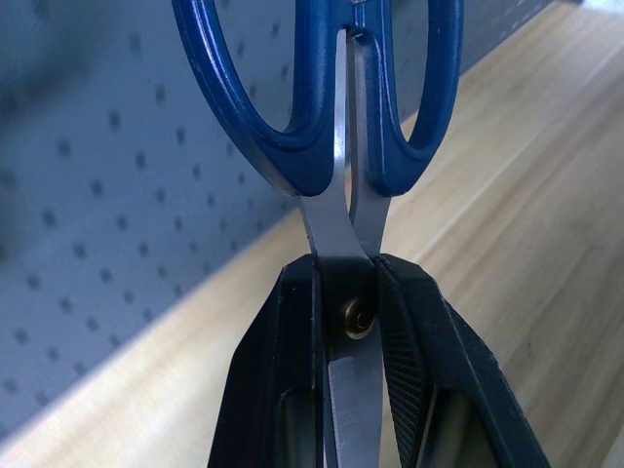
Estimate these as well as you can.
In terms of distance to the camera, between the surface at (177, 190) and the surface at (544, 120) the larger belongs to the surface at (544, 120).
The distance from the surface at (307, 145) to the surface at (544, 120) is 35.3 centimeters.
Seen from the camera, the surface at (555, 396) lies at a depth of 21.3 centimeters.
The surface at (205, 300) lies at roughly 27.1 centimeters from the camera.
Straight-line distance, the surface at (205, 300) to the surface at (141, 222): 7.2 centimeters.
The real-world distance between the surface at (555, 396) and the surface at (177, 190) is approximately 25.0 centimeters.
